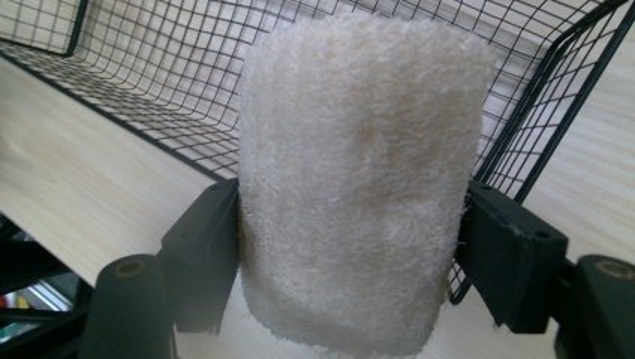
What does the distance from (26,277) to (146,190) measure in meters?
0.37

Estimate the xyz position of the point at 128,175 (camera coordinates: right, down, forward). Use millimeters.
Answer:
(-172, -3, 294)

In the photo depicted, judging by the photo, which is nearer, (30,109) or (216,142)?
(216,142)

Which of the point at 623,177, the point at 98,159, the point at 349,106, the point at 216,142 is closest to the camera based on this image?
the point at 349,106

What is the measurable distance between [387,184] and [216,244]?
0.04 m

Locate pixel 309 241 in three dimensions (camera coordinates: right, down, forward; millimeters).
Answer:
(-2, 14, 72)

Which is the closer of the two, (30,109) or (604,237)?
(604,237)

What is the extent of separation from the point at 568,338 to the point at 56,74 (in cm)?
30.4

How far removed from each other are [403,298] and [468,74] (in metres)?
0.05

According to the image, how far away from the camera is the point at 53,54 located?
0.972 ft

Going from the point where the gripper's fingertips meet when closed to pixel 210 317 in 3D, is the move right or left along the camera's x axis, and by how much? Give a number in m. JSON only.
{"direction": "left", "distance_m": 0.032}

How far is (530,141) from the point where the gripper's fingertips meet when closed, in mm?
148

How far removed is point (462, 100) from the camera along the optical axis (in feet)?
0.21

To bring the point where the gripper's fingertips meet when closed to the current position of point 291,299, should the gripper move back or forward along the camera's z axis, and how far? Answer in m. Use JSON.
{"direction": "back", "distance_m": 0.034}

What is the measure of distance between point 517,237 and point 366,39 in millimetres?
52

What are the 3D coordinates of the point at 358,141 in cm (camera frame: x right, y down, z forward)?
(0.8, -0.7, 6.3)

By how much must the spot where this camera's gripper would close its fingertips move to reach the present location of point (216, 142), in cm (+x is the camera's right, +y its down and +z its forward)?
(-9.0, -3.6, 15.0)

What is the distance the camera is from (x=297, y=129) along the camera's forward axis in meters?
0.07

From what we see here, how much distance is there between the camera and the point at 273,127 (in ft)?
0.22

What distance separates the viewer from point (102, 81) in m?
0.28

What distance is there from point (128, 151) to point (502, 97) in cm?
30.0

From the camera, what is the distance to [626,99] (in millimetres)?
180

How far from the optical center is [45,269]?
513 mm

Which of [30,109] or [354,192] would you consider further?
[30,109]

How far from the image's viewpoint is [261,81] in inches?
2.62

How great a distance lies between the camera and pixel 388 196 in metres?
0.07

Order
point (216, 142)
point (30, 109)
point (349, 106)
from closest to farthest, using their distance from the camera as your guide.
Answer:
1. point (349, 106)
2. point (216, 142)
3. point (30, 109)
